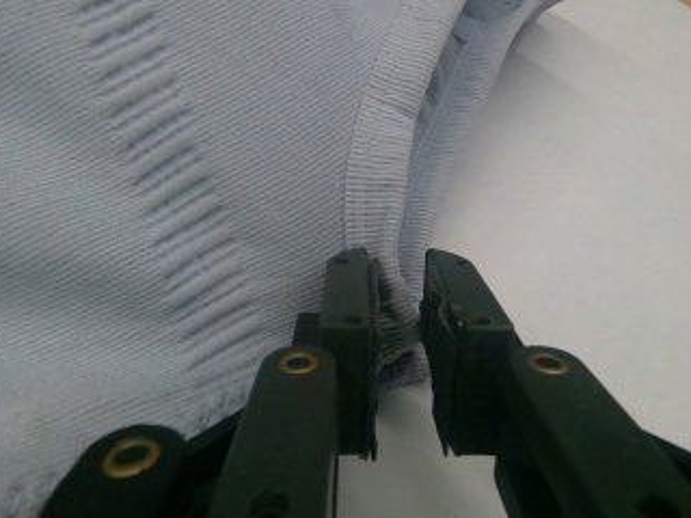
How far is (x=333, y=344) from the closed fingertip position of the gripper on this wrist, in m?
0.041

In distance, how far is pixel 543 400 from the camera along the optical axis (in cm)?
6.1

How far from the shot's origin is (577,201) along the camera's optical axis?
16.4 centimetres

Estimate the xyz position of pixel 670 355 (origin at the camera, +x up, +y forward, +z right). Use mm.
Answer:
(-29, 137, 97)

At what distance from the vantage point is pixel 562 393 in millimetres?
62

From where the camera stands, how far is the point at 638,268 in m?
0.152

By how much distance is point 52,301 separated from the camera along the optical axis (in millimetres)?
93

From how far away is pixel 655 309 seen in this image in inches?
5.68

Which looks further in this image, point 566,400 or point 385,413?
point 385,413

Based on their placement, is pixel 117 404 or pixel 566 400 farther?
pixel 117 404

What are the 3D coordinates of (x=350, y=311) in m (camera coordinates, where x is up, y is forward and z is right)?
(-0.009, 0.078, 0.001)

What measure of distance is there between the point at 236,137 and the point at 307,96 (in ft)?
0.069

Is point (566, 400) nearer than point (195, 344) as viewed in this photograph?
Yes

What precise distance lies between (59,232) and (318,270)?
0.053 meters

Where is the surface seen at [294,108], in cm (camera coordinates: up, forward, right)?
(3.6, 11.2, -1.2)

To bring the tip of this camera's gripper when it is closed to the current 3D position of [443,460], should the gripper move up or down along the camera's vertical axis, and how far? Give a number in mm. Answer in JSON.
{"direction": "down", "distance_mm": 41}

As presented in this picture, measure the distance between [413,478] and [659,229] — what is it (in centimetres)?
12.7

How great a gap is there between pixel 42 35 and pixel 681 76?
262 mm

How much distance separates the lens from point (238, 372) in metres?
0.096

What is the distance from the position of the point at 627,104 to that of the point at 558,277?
10.9 centimetres

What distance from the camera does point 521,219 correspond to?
0.155m

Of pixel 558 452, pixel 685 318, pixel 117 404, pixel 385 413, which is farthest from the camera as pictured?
pixel 685 318

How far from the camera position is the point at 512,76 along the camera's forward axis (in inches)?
7.76

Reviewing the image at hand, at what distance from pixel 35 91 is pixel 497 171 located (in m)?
0.136

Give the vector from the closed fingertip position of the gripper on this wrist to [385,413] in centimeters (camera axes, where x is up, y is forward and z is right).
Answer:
(-3.1, 0.1, -0.2)

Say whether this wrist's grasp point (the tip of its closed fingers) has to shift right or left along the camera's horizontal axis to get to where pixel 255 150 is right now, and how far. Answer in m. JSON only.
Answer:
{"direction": "left", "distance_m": 0.032}

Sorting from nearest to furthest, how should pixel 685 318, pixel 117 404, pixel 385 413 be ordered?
1. pixel 117 404
2. pixel 385 413
3. pixel 685 318
